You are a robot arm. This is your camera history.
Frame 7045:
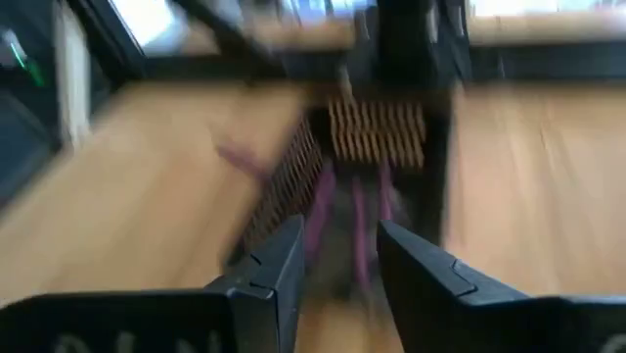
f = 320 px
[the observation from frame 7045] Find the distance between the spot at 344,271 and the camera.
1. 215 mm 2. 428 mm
1

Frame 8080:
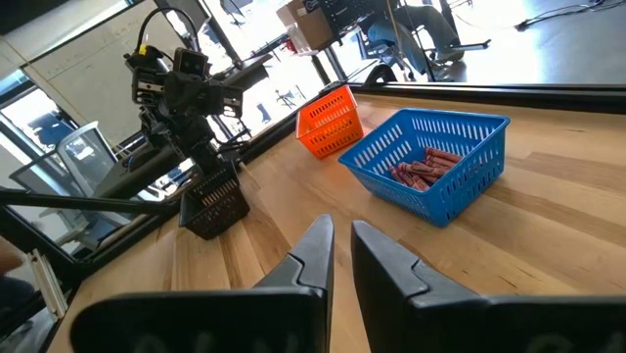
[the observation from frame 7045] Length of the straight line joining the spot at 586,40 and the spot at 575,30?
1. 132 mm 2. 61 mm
2

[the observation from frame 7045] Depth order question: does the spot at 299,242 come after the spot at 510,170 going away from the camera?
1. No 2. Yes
1

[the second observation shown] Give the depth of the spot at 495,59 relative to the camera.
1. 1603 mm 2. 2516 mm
2

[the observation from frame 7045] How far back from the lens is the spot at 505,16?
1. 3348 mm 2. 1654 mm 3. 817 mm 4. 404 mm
4

